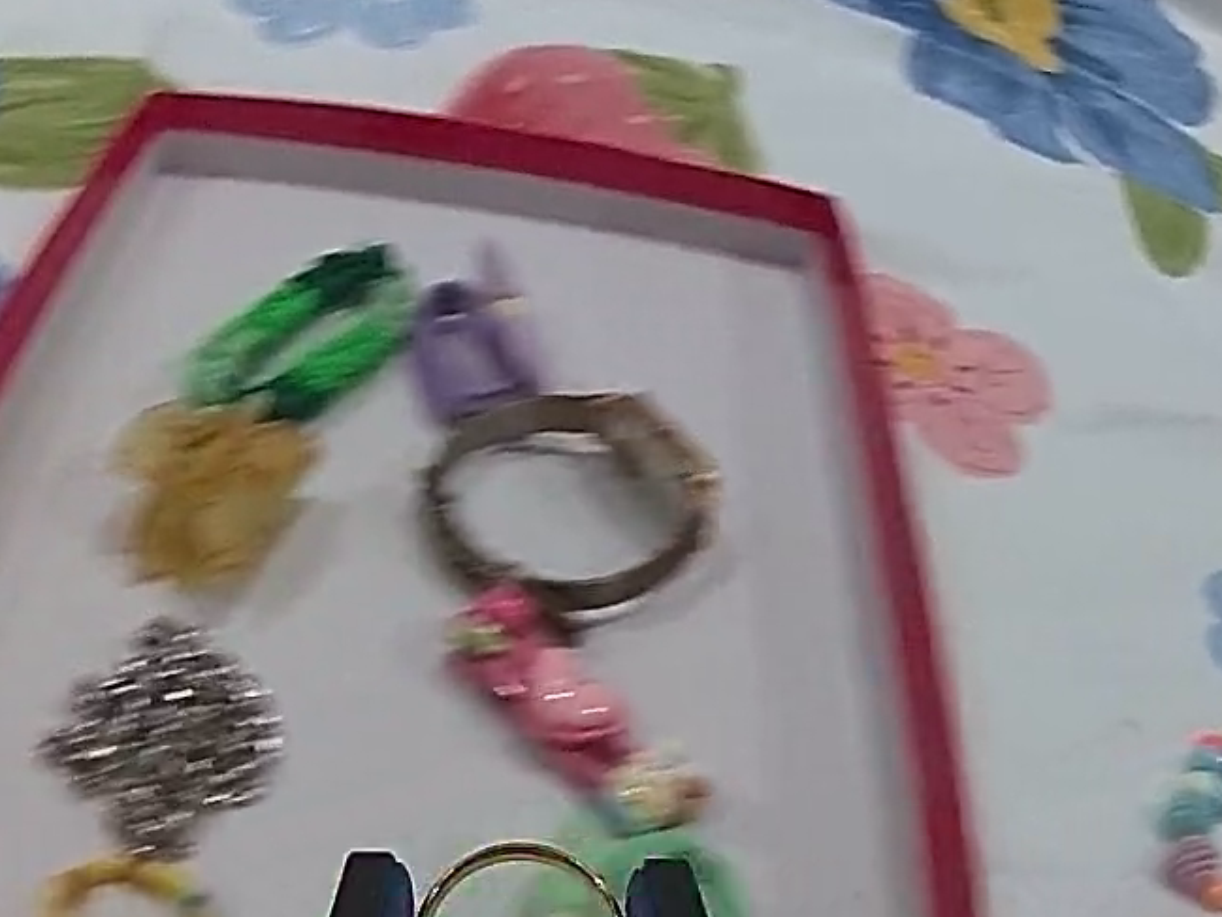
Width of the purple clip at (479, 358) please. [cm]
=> The physical width of the purple clip at (479, 358) comes out to 3 cm.
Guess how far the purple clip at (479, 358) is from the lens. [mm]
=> Measured from the camera, the purple clip at (479, 358) is 283 mm away.
